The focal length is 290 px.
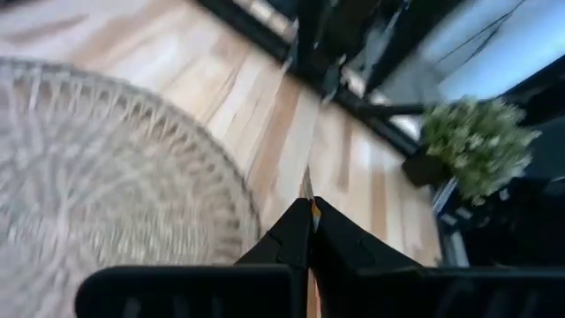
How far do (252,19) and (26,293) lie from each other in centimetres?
53.8

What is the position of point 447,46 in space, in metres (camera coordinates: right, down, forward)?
(2.174, -1.541, 3.780)

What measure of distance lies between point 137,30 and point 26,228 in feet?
0.995

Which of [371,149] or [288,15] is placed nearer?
[371,149]

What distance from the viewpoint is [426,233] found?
54.7cm

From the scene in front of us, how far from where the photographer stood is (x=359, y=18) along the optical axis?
0.470m

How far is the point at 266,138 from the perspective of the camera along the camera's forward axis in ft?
1.425

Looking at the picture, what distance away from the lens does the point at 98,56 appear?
344 millimetres

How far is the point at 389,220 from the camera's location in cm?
50.3

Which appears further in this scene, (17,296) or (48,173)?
(48,173)

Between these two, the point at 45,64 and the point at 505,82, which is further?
the point at 505,82

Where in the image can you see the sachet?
(307, 187)

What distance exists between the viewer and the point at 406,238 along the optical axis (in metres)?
0.500

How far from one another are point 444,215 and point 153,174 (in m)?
0.768

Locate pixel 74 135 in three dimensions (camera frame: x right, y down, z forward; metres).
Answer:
(-0.202, -0.025, 0.273)

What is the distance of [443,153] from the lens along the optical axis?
1.680ft

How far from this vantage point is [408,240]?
50.0 cm

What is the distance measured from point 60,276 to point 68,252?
0.018 metres
